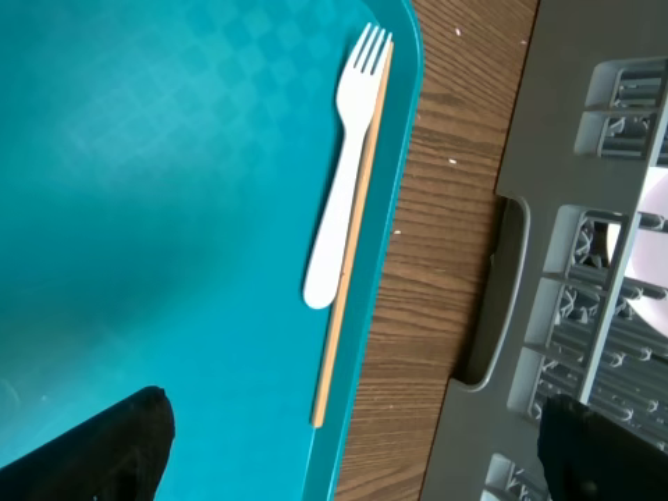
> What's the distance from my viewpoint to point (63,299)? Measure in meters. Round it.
Looks like 0.20 meters.
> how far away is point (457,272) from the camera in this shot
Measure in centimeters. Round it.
It's roughly 34 centimeters from the lens.
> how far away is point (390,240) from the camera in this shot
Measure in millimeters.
296 millimeters from the camera.
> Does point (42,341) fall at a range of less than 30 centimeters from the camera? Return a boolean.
true
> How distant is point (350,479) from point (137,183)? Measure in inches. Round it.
Around 10 inches, point to point.
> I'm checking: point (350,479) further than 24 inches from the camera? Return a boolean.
false
